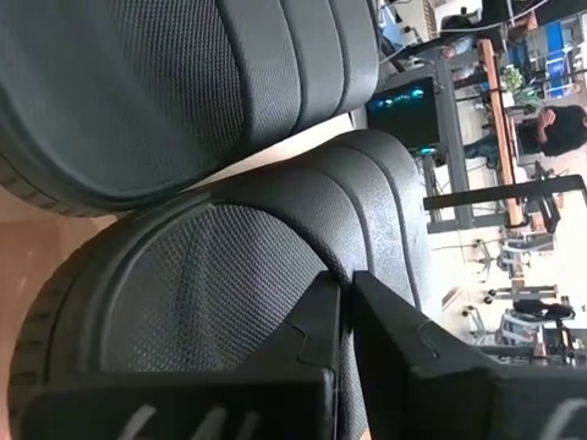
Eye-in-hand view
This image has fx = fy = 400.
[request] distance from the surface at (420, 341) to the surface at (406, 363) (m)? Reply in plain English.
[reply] 0.007 metres
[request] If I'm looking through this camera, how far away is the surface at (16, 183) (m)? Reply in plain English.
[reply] 0.089 metres.
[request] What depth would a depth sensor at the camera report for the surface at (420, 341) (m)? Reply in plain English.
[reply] That's 0.066 metres.
